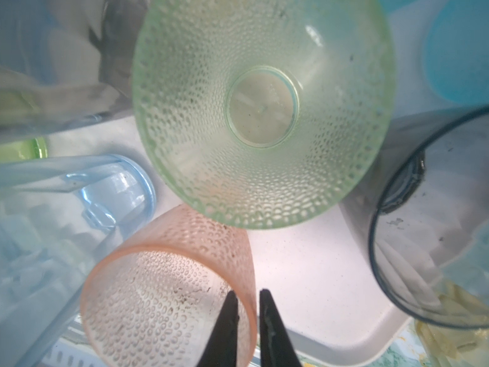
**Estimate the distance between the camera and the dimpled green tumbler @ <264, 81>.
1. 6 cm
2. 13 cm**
2.

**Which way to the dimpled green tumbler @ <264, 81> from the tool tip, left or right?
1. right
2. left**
1.

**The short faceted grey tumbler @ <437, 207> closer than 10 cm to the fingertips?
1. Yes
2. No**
2.

